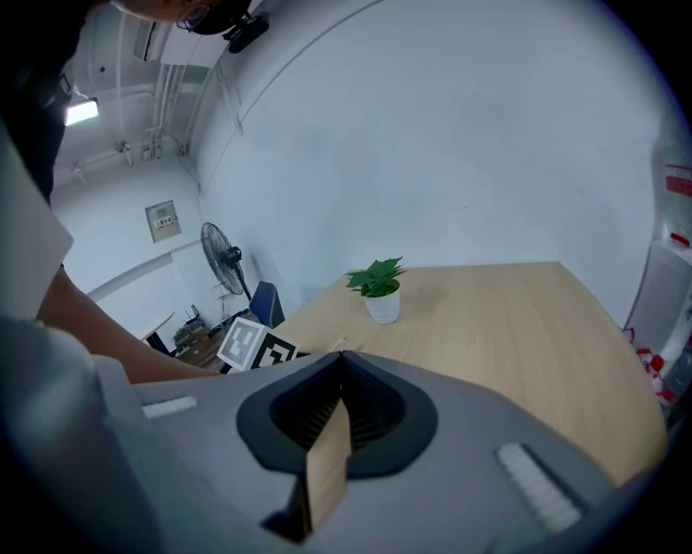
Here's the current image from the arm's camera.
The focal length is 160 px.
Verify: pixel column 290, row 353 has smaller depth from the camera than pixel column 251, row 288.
yes
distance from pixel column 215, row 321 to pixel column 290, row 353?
about 301.2 centimetres
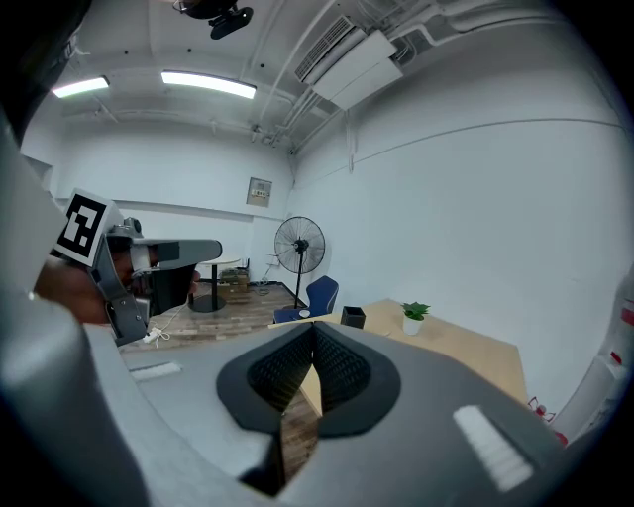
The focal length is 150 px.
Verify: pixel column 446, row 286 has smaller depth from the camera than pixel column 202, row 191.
yes
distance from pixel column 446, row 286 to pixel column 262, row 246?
about 302.7 centimetres
